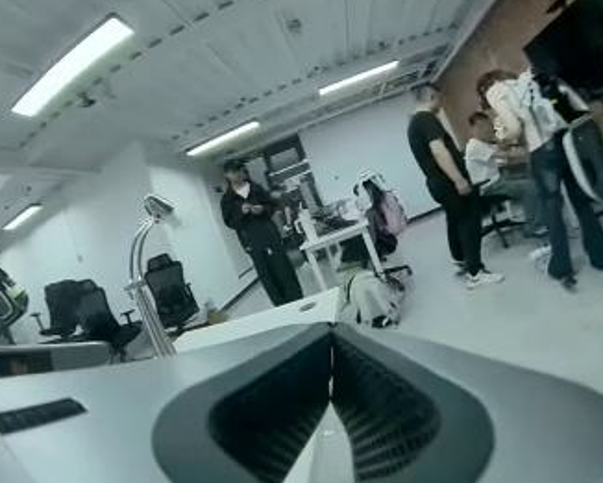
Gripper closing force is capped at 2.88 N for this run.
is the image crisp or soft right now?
It's fairly soft, with people and furniture in the background lacking fine detail.
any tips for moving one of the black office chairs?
Push it gently by the backrest.
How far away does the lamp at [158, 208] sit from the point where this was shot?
Estimated at 2.0 ft.
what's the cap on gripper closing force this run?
The closing force is capped at 2.88 N.
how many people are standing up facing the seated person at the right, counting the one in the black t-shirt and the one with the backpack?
Two people.
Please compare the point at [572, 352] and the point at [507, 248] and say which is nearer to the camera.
That's the point at [572, 352].
